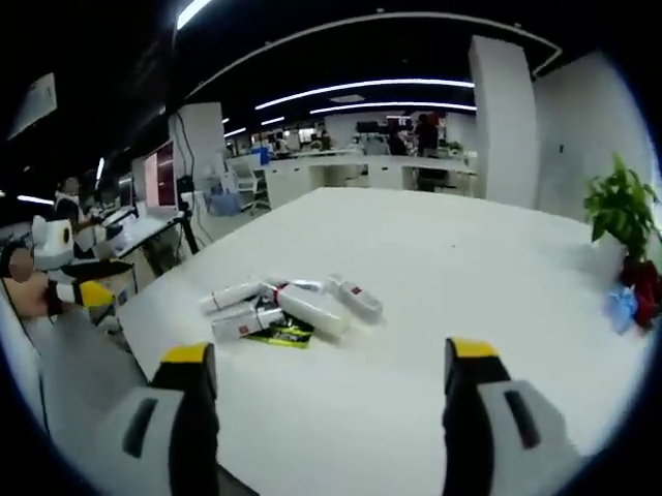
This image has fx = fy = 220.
Q1. Estimate the real-world distance between the spot at (276, 317) and the spot at (284, 173). I need it in cm.
A1. 276 centimeters

Q2. Camera distance of the spot at (276, 317)? I need it in cm.
A2. 32 centimeters

Q3. What's the depth to the spot at (287, 195)? I need it in cm.
A3. 294 centimeters

Q4. Let me know the depth of the spot at (284, 173). I need it in cm.
A4. 279 centimeters

Q5. Which is nearer to us in this shot, the spot at (277, 365) or the spot at (206, 110)?
A5. the spot at (277, 365)

Q6. Is the distance from the camera to the spot at (321, 111) greater than the distance to the spot at (302, 166)? (yes/no)
A6. yes

